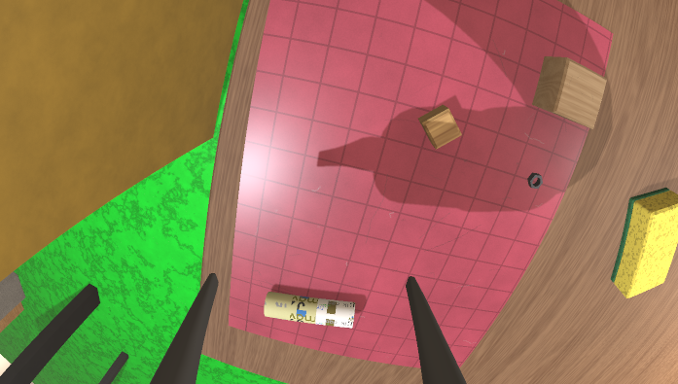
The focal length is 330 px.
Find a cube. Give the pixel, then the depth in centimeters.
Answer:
(440, 126), 17.6 centimeters

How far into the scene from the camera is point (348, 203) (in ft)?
0.72

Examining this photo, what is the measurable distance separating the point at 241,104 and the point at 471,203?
0.17 meters

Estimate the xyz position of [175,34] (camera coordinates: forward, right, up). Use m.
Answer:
(0.531, -0.320, 0.310)

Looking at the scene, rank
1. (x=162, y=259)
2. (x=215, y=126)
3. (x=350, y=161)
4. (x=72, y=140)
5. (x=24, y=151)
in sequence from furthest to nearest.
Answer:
(x=162, y=259) → (x=215, y=126) → (x=72, y=140) → (x=24, y=151) → (x=350, y=161)

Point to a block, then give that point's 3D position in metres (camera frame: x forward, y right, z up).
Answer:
[569,90], at (0.148, 0.133, 0.056)

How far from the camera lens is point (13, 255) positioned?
271 millimetres

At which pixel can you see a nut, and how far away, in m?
[537, 183], 0.200 m

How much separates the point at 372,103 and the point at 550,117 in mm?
123

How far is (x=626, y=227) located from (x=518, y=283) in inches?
4.54

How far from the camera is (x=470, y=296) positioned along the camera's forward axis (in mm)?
243

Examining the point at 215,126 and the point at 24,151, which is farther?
the point at 215,126

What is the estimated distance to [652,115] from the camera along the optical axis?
0.567ft

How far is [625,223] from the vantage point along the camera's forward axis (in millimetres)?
208

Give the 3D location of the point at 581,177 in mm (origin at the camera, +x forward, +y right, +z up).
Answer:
(200, 184, 9)

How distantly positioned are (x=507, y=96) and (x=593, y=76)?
6.0 cm

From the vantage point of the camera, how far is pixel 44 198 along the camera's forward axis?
1.056ft

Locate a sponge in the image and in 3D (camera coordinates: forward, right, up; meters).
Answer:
(648, 240), at (0.180, 0.255, -0.042)

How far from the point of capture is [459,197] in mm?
211

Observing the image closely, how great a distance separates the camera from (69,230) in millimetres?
1164

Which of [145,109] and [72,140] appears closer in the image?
[72,140]

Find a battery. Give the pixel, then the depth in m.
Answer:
(309, 309), 0.237 m
